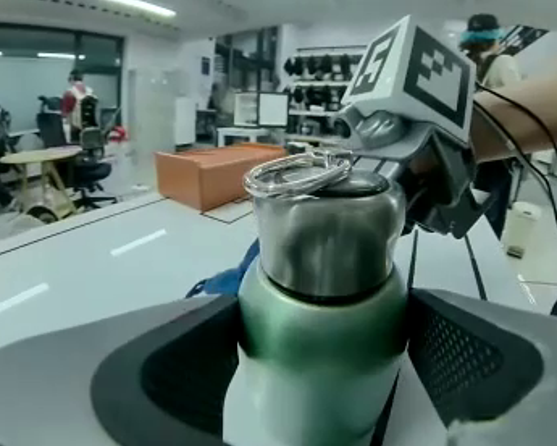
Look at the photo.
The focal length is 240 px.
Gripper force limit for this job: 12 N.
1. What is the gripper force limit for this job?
The gripper force limit is 12 N.
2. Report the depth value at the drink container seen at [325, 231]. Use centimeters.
6.3 cm
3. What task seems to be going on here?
Gripping a bottle
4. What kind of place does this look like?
A lab or workshop
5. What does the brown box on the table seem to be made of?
Cardboard
